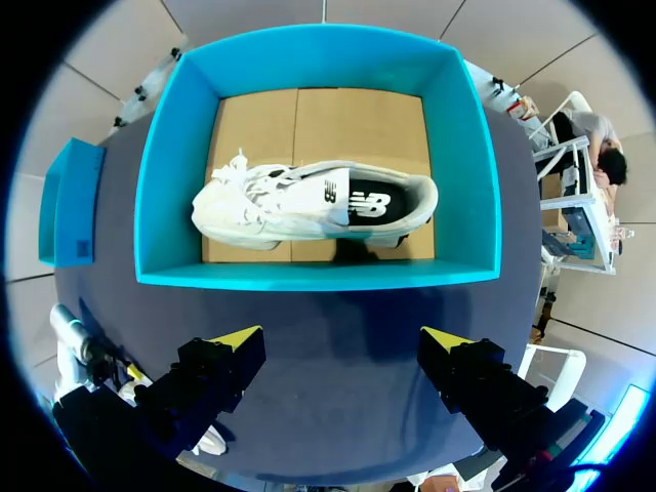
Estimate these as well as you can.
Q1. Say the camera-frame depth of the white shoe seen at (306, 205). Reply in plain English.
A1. The white shoe seen at (306, 205) appears at a camera distance of 0.189 m.

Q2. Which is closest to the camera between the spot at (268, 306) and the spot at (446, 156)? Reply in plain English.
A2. Between the spot at (268, 306) and the spot at (446, 156), the lens is nearest to the spot at (446, 156).

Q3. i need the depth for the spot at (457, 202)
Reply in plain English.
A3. From the lens, the spot at (457, 202) is about 0.242 m away.

